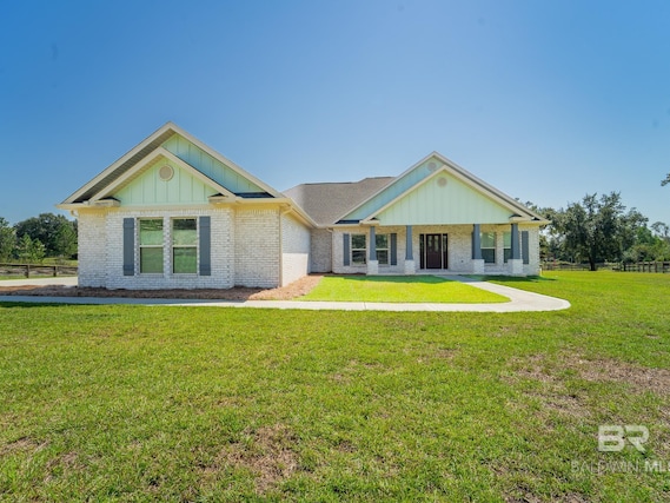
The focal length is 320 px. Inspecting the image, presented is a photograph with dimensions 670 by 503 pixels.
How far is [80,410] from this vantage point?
9.88ft

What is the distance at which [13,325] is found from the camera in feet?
20.5

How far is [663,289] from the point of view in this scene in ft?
39.0

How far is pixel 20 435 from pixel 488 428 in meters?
3.86

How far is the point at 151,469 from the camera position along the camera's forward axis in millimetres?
2193

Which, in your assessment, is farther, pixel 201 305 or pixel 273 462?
pixel 201 305

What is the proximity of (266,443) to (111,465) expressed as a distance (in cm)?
106

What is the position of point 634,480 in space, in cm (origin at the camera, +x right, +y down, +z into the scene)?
(199, 152, 208)

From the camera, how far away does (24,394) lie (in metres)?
3.35

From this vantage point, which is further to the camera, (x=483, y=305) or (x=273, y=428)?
(x=483, y=305)

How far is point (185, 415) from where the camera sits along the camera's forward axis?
291 centimetres

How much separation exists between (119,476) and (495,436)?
275cm

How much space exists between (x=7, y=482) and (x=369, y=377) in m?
3.01

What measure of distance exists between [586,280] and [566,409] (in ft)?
53.2

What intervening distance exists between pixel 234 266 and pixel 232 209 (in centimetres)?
212

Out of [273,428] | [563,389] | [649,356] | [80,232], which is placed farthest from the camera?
[80,232]

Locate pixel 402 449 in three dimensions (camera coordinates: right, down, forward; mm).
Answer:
(506, 1486, 2376)

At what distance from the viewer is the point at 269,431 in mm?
2650

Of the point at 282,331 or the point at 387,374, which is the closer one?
the point at 387,374

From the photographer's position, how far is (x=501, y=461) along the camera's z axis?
225cm

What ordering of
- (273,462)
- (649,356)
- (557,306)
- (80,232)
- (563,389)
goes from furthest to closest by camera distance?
(80,232), (557,306), (649,356), (563,389), (273,462)

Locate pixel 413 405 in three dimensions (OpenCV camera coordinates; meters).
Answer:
(0.76, 1.49, 3.05)

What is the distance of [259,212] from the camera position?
38.6ft
